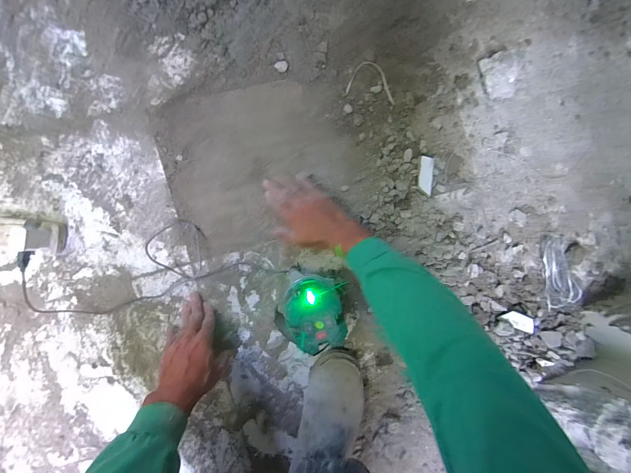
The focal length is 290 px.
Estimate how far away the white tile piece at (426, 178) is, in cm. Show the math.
Edge pixels: (428, 156), (424, 193)
Physical span: about 7.4 cm
Apparent span = sqrt((428 - 424)^2 + (193 - 156)^2) = 37 px
Depth = focal length * physical span / apparent span = 290 * 7.4 / 37 = 58.0 cm
